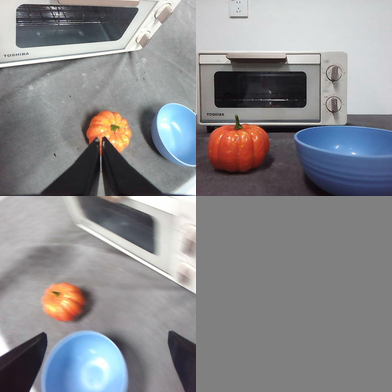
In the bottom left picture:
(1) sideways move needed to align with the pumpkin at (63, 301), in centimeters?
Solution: 8.9 centimeters to the left
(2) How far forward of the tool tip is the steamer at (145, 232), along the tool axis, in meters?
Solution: roughly 0.240 meters
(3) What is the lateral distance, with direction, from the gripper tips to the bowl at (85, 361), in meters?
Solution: 0.043 meters to the left
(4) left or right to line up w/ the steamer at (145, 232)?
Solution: right
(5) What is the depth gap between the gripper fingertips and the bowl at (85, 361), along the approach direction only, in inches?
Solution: roughly 6.9 inches
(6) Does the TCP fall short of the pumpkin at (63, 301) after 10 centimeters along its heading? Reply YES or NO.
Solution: YES
